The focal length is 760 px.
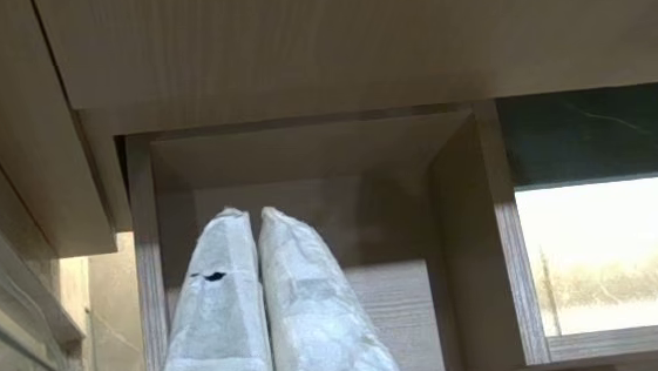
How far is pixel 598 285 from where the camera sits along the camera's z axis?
28.98 inches

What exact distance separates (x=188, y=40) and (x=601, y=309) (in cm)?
48.0

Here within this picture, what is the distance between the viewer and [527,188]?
0.766m

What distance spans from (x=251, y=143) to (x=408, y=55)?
0.173 metres

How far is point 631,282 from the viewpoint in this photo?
0.743 m

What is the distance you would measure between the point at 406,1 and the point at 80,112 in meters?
0.201

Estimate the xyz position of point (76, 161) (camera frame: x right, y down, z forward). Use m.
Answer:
(-0.174, -0.017, 0.510)

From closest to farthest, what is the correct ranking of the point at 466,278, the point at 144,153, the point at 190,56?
the point at 190,56
the point at 144,153
the point at 466,278

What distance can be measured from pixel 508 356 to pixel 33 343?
40.1 centimetres

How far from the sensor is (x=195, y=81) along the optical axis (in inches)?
17.64

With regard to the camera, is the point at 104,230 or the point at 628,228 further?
the point at 628,228

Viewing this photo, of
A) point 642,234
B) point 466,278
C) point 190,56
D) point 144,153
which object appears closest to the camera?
point 190,56

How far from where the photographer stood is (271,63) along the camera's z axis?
445 mm

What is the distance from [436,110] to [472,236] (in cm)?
10.3

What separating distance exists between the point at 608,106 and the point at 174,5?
55.7 cm

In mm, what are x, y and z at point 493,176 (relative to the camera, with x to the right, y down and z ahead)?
(116, -4, 597)

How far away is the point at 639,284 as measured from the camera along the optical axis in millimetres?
744

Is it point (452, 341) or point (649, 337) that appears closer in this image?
point (649, 337)

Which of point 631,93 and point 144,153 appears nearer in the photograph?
point 144,153

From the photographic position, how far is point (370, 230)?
68.6cm

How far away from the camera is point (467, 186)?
2.070 feet

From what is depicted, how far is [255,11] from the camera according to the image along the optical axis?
15.41 inches

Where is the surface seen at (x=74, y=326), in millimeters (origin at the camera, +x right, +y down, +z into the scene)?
(-259, 143, 740)
